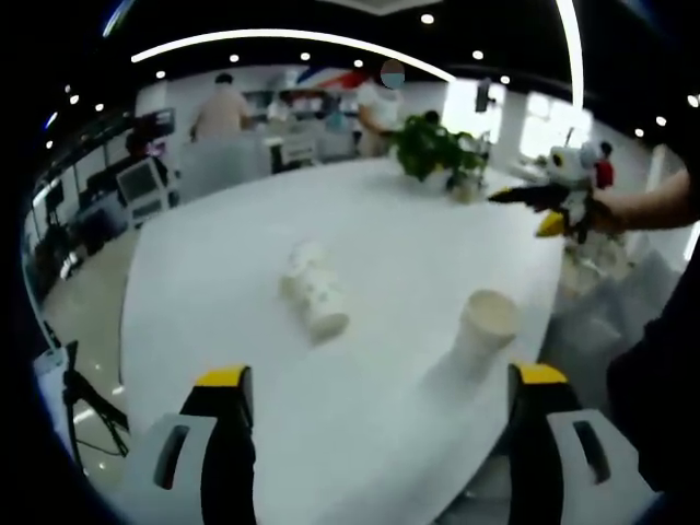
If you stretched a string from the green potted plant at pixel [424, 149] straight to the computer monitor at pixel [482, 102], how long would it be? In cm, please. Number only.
165.0
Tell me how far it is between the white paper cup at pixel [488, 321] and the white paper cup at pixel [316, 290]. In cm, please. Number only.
22.2
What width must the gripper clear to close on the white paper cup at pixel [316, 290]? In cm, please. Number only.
6.6
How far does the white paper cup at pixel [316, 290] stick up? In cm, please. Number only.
6.2
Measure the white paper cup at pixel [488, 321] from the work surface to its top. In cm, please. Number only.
10.4
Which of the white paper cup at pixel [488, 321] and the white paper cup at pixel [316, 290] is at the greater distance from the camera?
white paper cup at pixel [316, 290]
